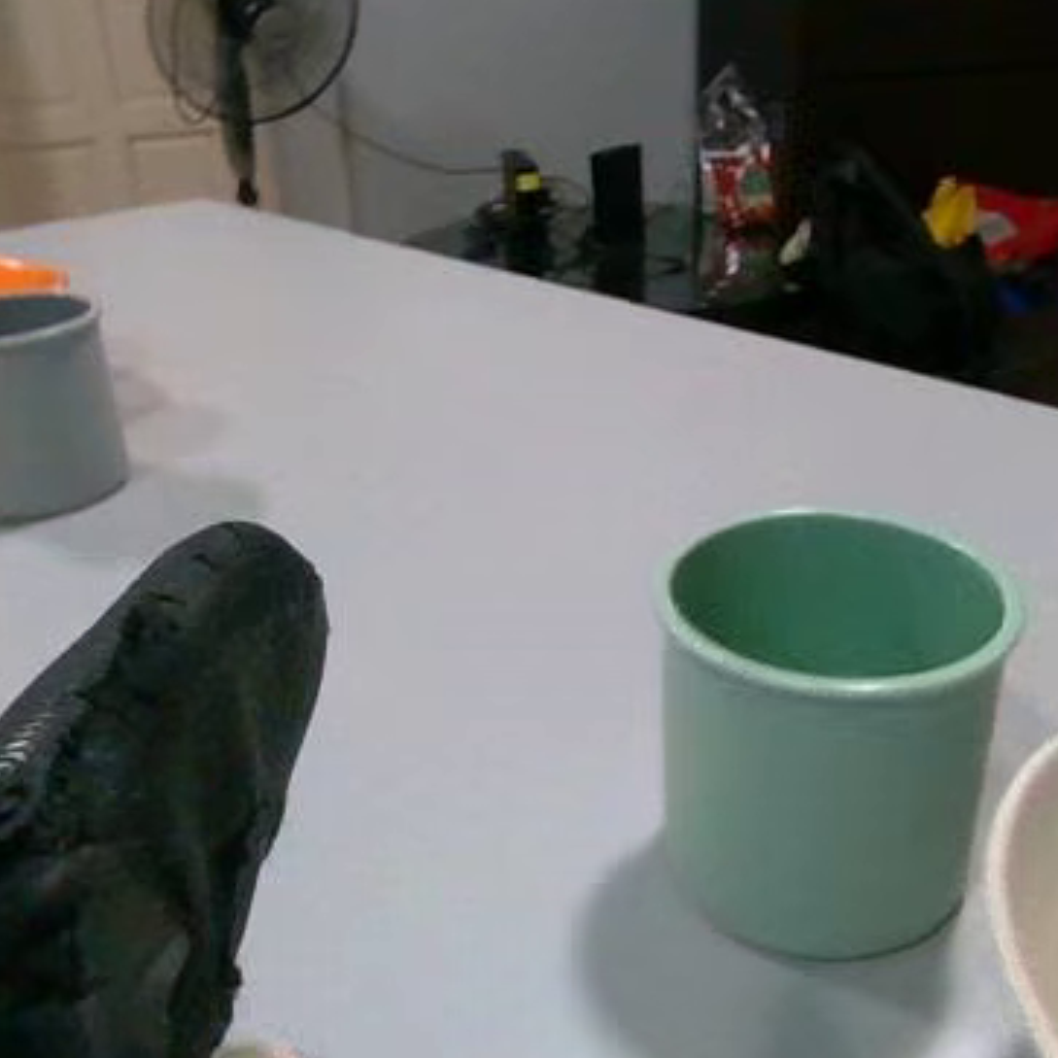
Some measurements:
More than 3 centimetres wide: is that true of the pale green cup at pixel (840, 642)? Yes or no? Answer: yes
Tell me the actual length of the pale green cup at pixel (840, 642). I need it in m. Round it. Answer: 0.10 metres or so.
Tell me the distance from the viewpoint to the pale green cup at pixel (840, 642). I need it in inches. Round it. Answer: The depth is 12 inches.
